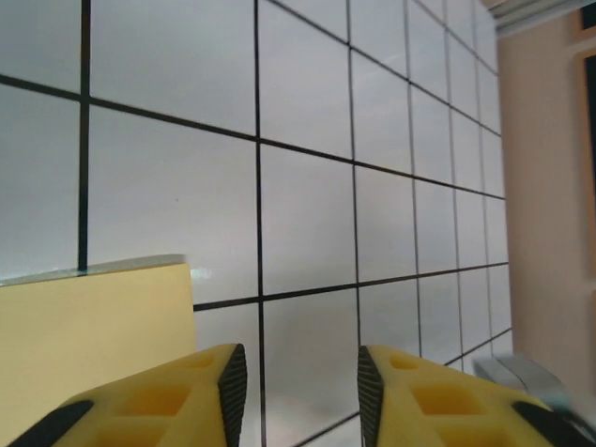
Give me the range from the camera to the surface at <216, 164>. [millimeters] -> Close to 213 millimeters.
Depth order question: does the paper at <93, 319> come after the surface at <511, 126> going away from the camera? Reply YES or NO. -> NO
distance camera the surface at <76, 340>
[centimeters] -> It's about 15.7 centimeters away.
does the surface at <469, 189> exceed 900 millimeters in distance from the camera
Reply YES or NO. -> NO
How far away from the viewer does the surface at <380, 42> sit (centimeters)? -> The camera is 34.9 centimeters from the surface at <380, 42>.
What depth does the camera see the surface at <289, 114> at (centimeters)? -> Around 25.8 centimeters.
